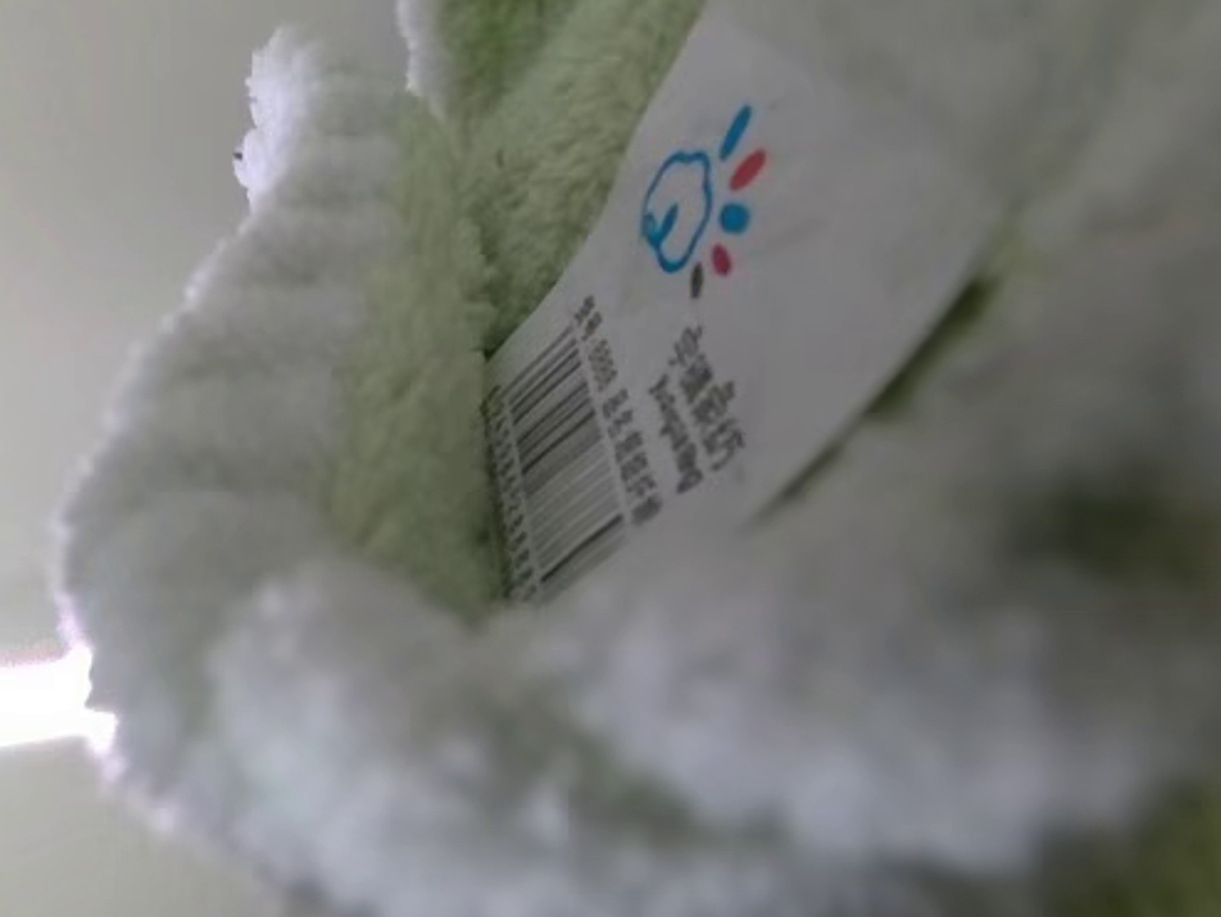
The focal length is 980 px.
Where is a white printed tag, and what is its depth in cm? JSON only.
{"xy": [742, 367], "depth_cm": 9.3}
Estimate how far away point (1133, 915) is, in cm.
7.0
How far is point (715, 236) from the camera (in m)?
0.10
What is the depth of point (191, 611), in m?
0.09
